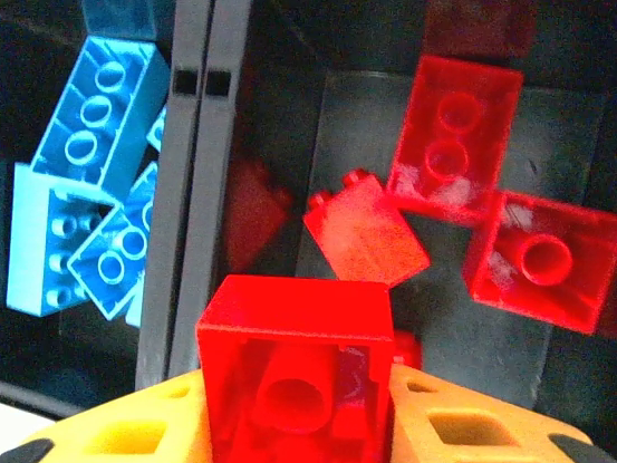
What's the range from the camera to the point at (230, 7)? A rough figure will do. -> approximately 103 mm
Which one's nearer, the point at (611, 220) or the red brick located at (296, 404)? -> the red brick located at (296, 404)
How far is the point at (234, 228) from where the picture was taken? A rough figure will do. -> approximately 117 mm
Of the point at (59, 84) and the point at (86, 103), which sits deeper in the scene? -> the point at (59, 84)
Distance of the red brick located at (296, 404) relative to the point at (98, 124)? A rough figure will do. -> approximately 139 mm
